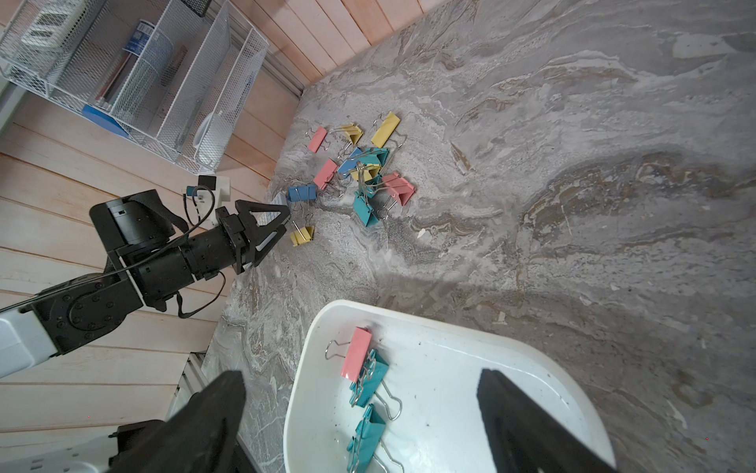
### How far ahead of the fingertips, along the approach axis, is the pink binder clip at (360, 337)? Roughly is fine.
Roughly 0.15 meters.

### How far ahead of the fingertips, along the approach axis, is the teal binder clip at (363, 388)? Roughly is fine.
Roughly 0.11 meters.

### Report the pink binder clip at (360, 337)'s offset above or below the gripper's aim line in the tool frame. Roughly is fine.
0.14 meters down.

